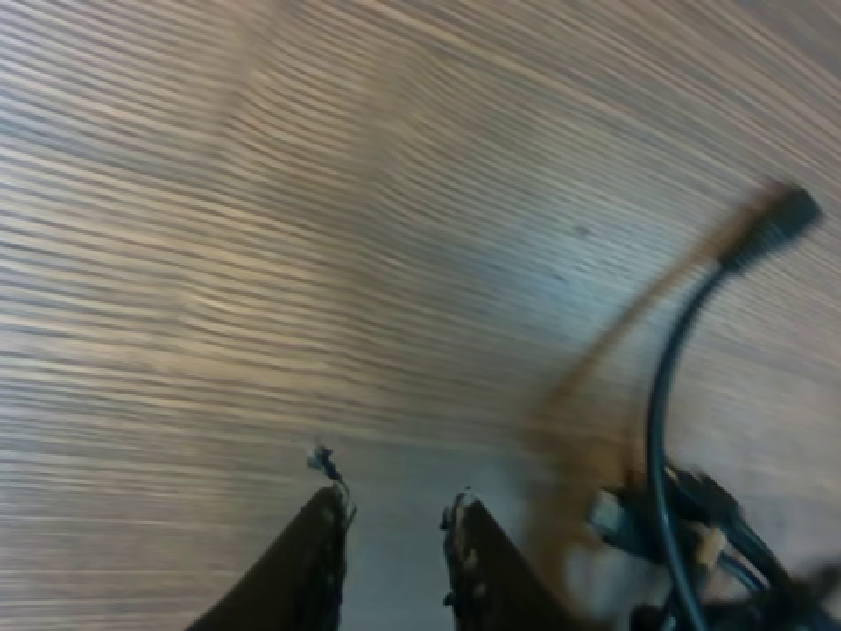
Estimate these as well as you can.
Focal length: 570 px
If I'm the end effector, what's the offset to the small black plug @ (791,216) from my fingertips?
Move 5.5 inches right, 0.6 inches up and 5.0 inches forward.
